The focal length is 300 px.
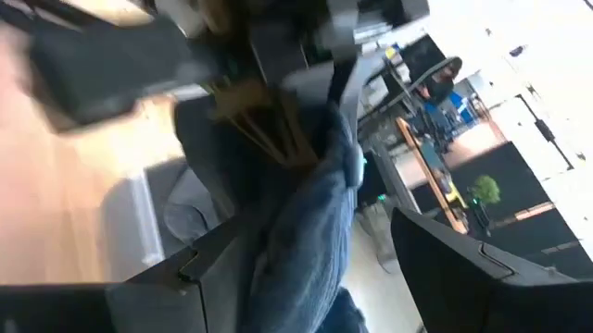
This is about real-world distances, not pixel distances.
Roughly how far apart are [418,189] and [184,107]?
3.375 meters

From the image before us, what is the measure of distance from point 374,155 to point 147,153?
2650mm

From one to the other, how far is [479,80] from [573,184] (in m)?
1.714

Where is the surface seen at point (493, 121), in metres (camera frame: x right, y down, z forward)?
(2.358, -0.558, 3.668)

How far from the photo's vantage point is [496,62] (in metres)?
4.050

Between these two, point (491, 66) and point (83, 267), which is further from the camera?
point (491, 66)

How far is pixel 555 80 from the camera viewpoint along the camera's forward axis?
3.578 m

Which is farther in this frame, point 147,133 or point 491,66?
point 491,66

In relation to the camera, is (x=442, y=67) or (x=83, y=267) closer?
(x=83, y=267)

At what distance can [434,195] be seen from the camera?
312.7cm

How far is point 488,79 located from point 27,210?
16.034 feet

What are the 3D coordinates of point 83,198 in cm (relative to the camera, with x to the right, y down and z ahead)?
(-28.3, 4.1, 38.3)

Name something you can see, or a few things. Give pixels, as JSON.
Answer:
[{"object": "blue jeans", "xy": [315, 222]}]

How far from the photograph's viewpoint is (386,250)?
310.4cm

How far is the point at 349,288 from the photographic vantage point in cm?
237.4

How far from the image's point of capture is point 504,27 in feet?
13.219

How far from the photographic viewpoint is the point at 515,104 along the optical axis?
3.486 metres

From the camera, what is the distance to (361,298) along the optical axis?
2.429 meters
